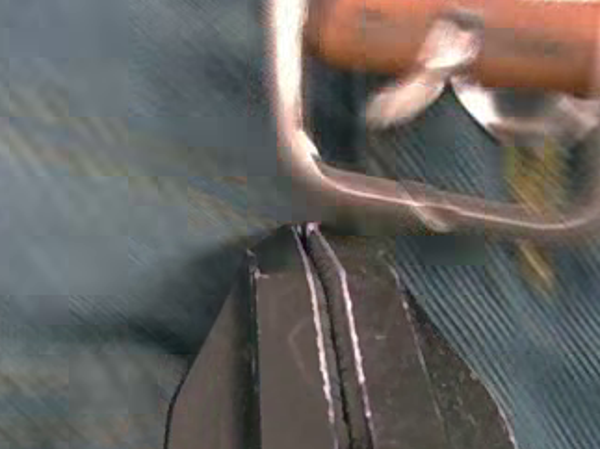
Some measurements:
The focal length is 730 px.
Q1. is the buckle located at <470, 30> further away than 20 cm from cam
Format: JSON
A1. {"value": false}

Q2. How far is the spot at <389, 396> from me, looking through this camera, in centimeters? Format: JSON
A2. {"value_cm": 6}

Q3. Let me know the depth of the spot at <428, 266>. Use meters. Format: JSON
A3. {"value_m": 0.10}

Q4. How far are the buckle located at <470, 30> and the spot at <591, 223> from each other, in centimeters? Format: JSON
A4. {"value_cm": 3}

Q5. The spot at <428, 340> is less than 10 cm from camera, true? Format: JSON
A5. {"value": true}

